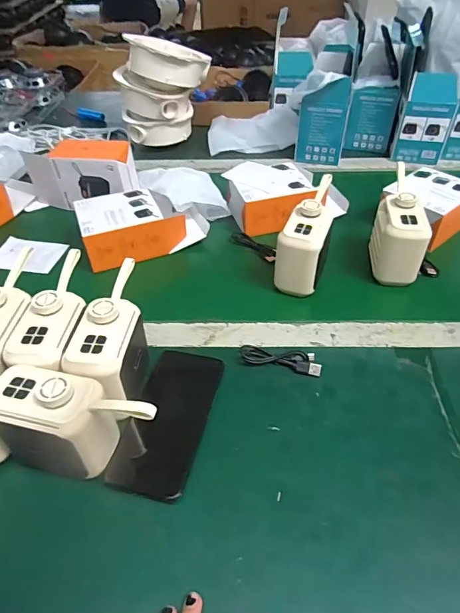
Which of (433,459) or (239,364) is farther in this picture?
(239,364)

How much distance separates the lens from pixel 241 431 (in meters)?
0.40

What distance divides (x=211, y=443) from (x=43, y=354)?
17.1 cm

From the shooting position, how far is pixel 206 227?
0.63 metres

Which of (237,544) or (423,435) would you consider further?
(423,435)

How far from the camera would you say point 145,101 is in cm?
79.2

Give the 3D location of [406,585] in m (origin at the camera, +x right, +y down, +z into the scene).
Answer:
(0.126, 0.199, 0.301)

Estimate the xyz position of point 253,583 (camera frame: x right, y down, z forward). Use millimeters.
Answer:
(18, 205, 312)

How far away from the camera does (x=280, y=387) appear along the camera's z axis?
43.8 cm

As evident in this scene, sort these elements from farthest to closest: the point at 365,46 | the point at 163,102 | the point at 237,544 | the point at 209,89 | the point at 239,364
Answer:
the point at 209,89
the point at 365,46
the point at 163,102
the point at 239,364
the point at 237,544

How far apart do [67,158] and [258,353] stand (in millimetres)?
442

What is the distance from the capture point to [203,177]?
0.70m

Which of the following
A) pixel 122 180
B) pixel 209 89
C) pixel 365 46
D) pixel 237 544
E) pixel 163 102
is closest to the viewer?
pixel 237 544

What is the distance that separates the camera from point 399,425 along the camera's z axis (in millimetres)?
395

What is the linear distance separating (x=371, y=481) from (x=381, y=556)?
5.6 centimetres

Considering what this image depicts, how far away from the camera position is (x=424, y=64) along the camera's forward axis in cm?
72.9

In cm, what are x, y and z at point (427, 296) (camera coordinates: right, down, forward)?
(27.4, -1.4, 58.4)

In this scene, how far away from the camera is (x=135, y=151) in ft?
2.88

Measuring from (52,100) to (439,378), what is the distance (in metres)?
1.11

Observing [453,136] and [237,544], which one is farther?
[453,136]

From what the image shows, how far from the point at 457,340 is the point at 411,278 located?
4.04 inches

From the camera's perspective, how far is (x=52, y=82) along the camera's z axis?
3.512 feet

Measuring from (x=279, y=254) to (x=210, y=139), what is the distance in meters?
0.43
